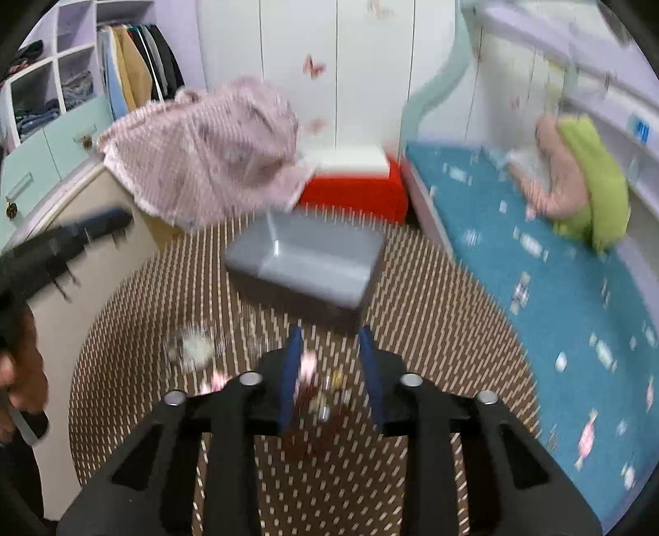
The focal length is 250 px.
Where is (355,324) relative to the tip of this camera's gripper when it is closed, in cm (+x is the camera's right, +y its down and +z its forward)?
(2.2, 1.2, 8.9)

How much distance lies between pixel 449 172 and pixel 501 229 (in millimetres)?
427

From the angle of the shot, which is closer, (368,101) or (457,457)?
(457,457)

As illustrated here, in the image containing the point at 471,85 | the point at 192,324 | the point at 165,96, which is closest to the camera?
the point at 192,324

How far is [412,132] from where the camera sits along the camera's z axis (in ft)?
4.139

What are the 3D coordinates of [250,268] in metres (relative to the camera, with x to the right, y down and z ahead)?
(-0.070, 0.000, 0.219)

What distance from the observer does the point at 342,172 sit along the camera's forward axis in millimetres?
1191

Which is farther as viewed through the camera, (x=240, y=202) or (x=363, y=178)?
(x=363, y=178)

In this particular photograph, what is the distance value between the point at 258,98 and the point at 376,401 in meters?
1.210

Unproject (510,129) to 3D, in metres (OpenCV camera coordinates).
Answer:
(1.160, -0.886, 1.128)

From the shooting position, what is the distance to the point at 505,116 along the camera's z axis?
1077mm

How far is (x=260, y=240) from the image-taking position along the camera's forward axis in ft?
0.933

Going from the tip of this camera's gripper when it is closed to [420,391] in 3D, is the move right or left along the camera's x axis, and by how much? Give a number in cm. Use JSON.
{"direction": "right", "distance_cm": 2.8}

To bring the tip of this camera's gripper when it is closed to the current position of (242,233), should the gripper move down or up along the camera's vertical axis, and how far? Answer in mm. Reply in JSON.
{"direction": "up", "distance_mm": 72}

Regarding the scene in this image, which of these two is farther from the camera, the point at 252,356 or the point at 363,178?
the point at 363,178

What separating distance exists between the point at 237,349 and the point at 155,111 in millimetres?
1073

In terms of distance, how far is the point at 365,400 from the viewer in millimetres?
200

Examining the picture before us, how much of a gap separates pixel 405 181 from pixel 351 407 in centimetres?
131.2

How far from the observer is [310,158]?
49.81 inches

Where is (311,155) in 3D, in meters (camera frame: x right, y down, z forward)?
(-0.098, -0.619, 1.299)

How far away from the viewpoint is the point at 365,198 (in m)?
1.250

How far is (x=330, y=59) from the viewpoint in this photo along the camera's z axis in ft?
3.276

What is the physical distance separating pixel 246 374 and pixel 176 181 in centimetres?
88.5

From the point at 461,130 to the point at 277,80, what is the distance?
1102 mm

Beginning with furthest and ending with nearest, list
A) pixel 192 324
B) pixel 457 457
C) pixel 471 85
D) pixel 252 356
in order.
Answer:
pixel 471 85 > pixel 192 324 > pixel 252 356 > pixel 457 457

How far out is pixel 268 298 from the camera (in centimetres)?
24.3

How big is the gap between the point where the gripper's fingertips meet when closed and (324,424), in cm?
11.1
